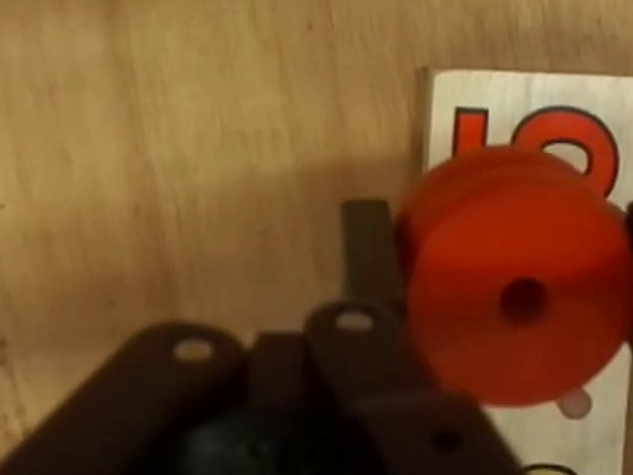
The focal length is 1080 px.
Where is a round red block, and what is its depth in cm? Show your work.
Location: (489, 353)
Endpoints: (505, 147), (536, 405)
Span in pixels = √((536 − 505)² + (405 − 147)²) = 260 px
Real span ≈ 4.0 cm
Distance = focal length × real span / span in pixels = 1080 × 4.0 / 260 = 16.6 cm
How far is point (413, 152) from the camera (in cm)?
27.0
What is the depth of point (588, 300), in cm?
15.9
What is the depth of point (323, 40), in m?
0.27
